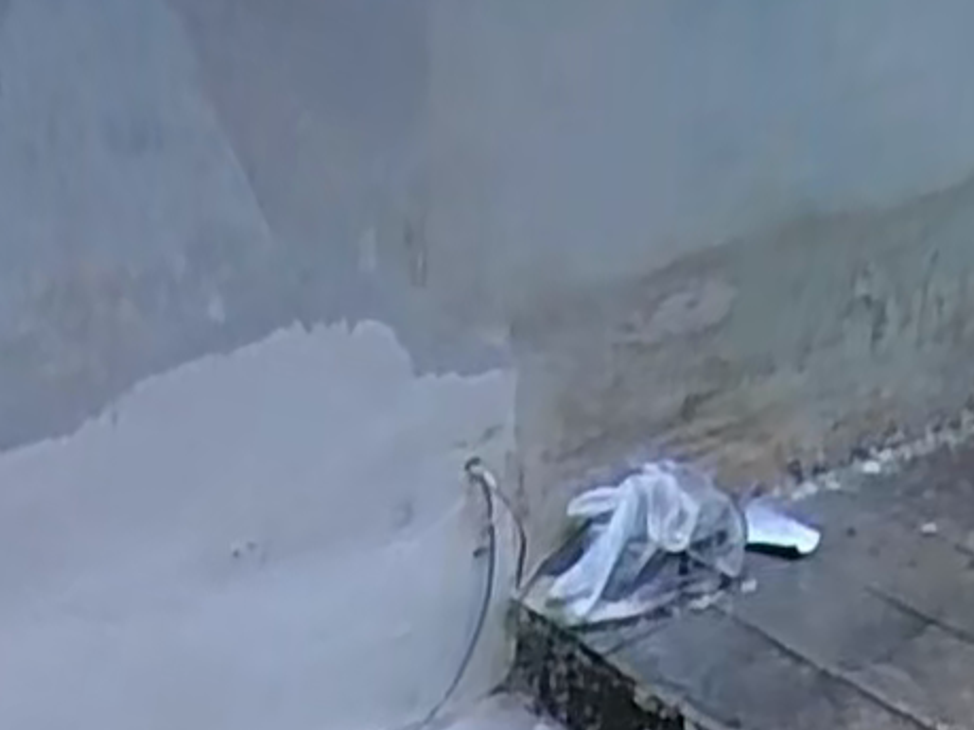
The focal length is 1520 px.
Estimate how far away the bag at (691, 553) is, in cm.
165.5
